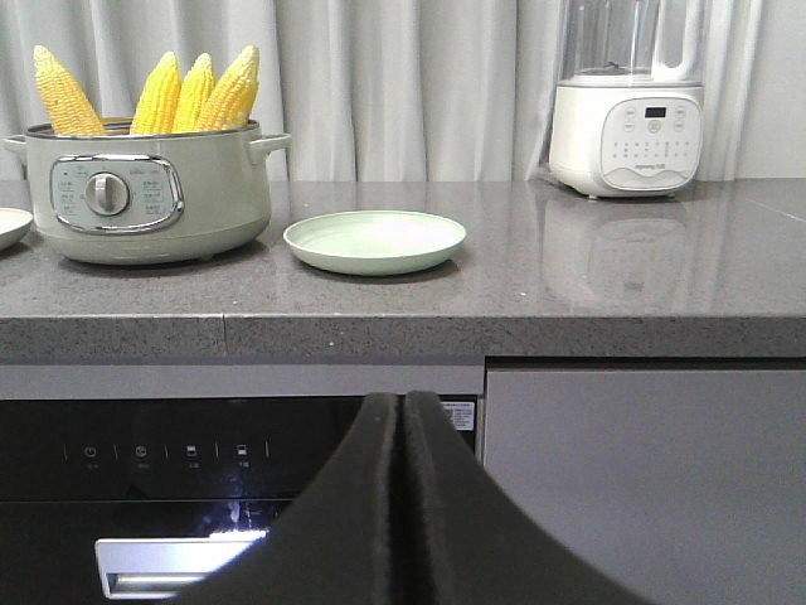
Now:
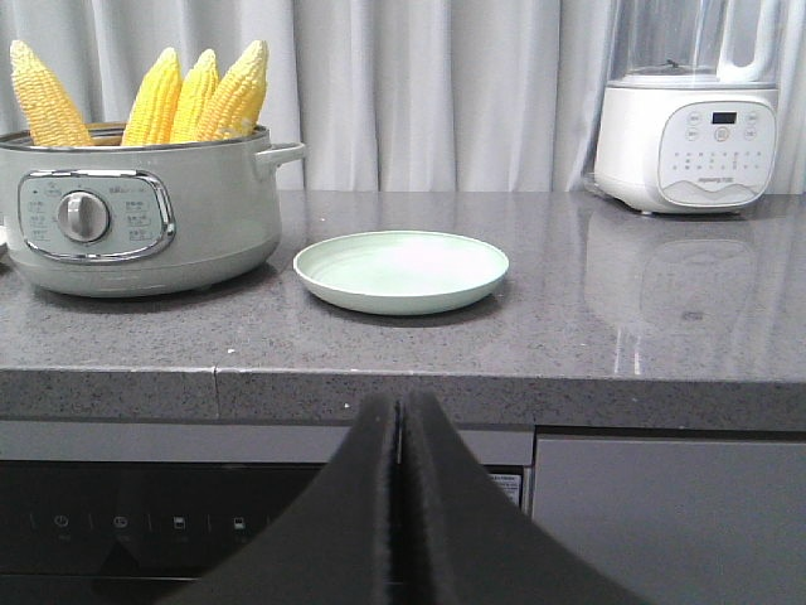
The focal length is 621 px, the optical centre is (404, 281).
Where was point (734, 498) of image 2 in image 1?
[646, 416]
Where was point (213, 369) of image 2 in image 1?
[222, 315]
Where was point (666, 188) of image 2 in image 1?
[608, 174]
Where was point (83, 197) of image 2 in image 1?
[108, 177]
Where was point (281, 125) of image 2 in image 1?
[267, 120]
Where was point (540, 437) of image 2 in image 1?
[490, 370]
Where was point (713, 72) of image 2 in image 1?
[648, 72]
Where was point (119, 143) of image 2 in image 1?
[128, 134]
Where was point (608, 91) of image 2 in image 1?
[559, 90]
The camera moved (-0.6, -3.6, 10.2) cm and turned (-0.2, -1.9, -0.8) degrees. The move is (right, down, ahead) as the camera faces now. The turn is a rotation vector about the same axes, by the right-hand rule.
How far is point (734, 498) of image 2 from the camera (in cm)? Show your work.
Match in image 1: (646, 416)
Lens distortion: small
Without the rotation = (646, 416) rotated by (0.2, 1.9, 0.8) degrees = (668, 419)
Parallax in y = 419 − 498 = -79 px
Pixels from centre = 419 − 281 = 138 px
Depth = (focal length × move down − pixels from centre × move ahead) ÷ parallax = (621 × (-3.6) − 138 × 10.2) ÷ (-79) = (-2235.6 − 1407.6) ÷ (-79) = -3643.2 ÷ (-79) = 46.1 cm
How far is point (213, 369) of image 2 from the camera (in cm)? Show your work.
Match in image 1: (222, 315)
Lens distortion: small
Without the rotation = (222, 315) rotated by (0.2, 1.9, 0.8) degrees = (244, 310)
Parallax in y = 310 − 369 = -59 px
Pixels from centre = 310 − 281 = 29 px
Depth = (focal length × move down − pixels from centre × move ahead) ÷ parallax = (621 × (-3.6) − 29 × 10.2) ÷ (-59) = (-2235.6 − 295.8) ÷ (-59) = -2531.4 ÷ (-59) = 42.9 cm
